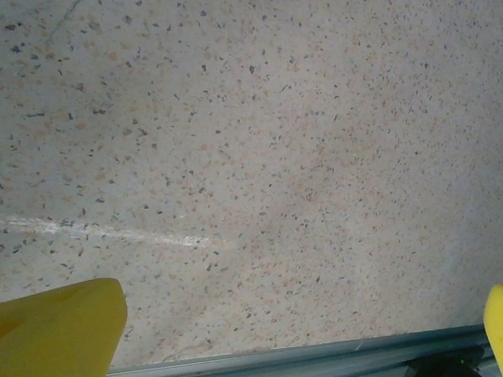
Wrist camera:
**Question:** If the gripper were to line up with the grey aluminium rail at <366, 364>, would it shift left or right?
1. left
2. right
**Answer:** 2. right

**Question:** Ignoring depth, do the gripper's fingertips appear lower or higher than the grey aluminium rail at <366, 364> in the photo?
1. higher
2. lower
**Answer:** 1. higher

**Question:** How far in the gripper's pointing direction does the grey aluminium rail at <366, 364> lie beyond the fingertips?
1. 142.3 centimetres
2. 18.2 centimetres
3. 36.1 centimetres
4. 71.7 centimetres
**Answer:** 2. 18.2 centimetres

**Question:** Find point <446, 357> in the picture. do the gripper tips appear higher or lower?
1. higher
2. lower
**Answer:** 1. higher

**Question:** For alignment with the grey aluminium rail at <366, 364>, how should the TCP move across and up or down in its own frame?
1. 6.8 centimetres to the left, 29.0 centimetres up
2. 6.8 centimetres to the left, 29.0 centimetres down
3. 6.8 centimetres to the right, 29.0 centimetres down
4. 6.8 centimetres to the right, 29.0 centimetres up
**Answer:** 3. 6.8 centimetres to the right, 29.0 centimetres down

